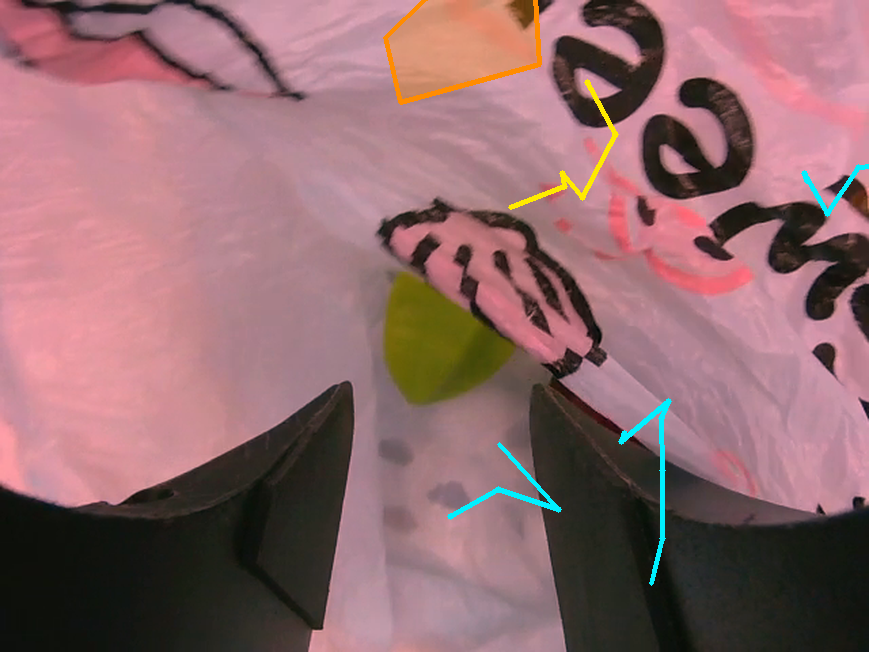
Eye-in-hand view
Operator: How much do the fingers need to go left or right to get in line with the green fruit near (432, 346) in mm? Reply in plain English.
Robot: Compared with the fingertips, the green fruit near (432, 346) sits off to the side by 4 mm to the left.
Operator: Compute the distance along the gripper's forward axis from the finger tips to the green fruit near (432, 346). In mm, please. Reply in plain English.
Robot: Ignoring sideways offset, the green fruit near (432, 346) is ahead of the fingertips along the tool axis by 49 mm.
